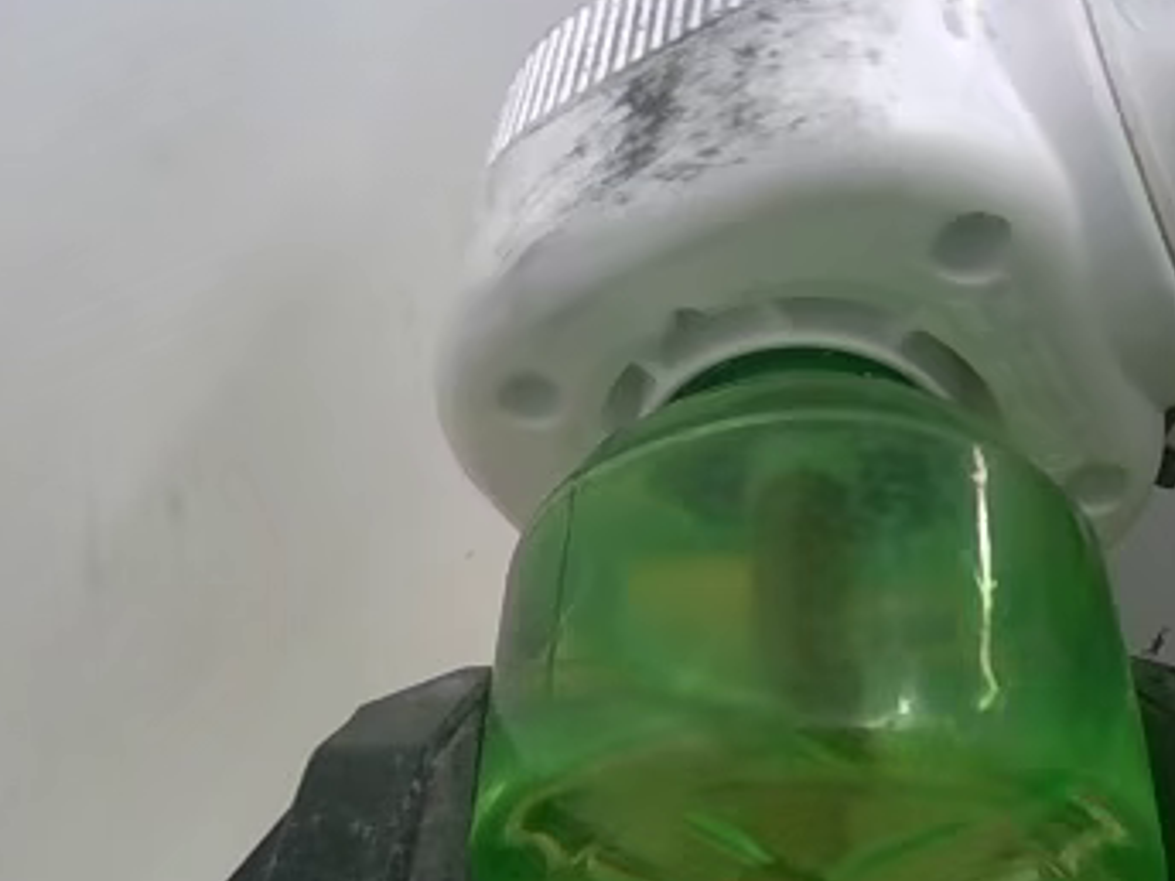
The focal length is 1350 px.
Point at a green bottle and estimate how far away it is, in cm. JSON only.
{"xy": [814, 783], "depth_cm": 7.3}
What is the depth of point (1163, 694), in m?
0.085
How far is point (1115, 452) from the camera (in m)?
0.099
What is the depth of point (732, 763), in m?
0.072
